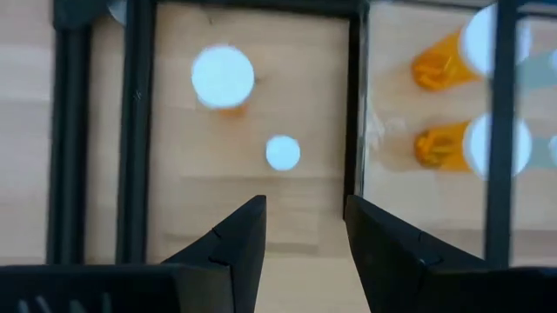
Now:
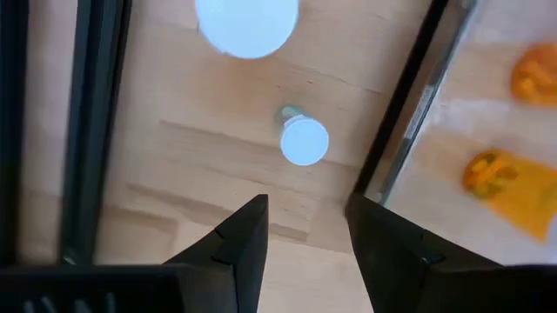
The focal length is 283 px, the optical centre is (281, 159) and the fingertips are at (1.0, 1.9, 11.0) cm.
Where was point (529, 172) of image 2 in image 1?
[456, 133]
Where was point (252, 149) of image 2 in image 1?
[255, 183]
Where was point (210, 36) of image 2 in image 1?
[203, 96]
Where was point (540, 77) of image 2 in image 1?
[429, 72]
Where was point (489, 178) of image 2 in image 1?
[431, 147]
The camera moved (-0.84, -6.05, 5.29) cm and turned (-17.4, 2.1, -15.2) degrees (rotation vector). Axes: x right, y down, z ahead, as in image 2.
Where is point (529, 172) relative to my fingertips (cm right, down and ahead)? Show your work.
Match in image 1: (456, 133)
Lens distortion: small
Corrected for the turn = (456, 133) rotated by (17.4, -2.1, 15.2) degrees = (463, 93)
Shift in y = 93 - 172 = -79 px
Pixels from centre = 93 - 159 = -66 px
Depth = (focal length × move down - pixels from centre × move ahead) / shift = (283 × (-6.05) - (-66) × 5.29) / (-79) = (-1712.15 - (-349.14)) / (-79) = -1363.01 / (-79) = 17.3 cm
Right of the camera ≈ 15.4 cm
Down from the camera ≈ 0.8 cm
From the fingertips = (right, down, depth) - fingertips = (15.4, 0.8, 17.3) - (1.0, 1.9, 11.0) = (14.4, -1.1, 6.3) cm
If I closed now, would that point be between the fingertips? no
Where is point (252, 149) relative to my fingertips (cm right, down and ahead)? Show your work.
Match in image 1: (255, 183)
Lens distortion: small
Corrected for the turn = (255, 183) rotated by (17.4, -2.1, 15.2) degrees = (250, 88)
Shift in y = 88 - 149 = -61 px
Pixels from centre = 88 - 159 = -71 px
Depth = (focal length × move down - pixels from centre × move ahead) / shift = (283 × (-6.05) - (-71) × 5.29) / (-61) = (-1712.15 - (-375.59)) / (-61) = -1336.56 / (-61) = 21.9 cm
Right of the camera = (x - centre x) × depth / focal length = (252 - 281) × 21.9 / 283 = -2.2 cm
Down from the camera = (y - centre y) × depth / focal length = (149 - 159) × 21.9 / 283 = -0.8 cm
From the fingertips = (right, down, depth) - fingertips = (-2.2, -0.8, 21.9) - (1.0, 1.9, 11.0) = (-3.2, -2.7, 10.9) cm
If I closed now, would that point be between the fingertips? no
